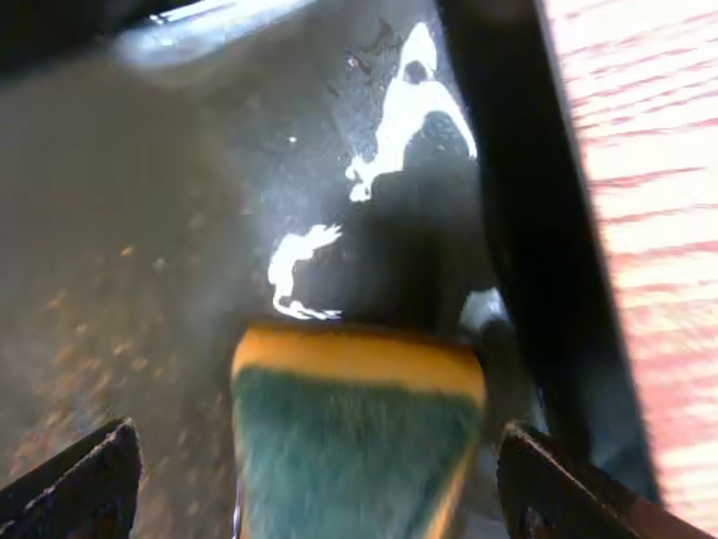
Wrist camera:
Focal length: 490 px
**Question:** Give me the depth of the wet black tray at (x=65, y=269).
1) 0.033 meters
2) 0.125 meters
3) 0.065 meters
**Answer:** 2

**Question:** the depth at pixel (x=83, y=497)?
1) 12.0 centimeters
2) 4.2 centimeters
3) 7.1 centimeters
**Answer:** 3

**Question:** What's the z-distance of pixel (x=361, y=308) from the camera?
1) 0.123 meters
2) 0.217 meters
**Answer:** 1

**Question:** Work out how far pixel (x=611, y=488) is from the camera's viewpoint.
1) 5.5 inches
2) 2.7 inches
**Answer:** 2

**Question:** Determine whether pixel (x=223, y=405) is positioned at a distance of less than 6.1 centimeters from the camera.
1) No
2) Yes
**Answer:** 1

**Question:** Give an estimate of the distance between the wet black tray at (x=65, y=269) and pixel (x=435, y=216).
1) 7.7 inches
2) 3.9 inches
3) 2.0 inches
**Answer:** 2

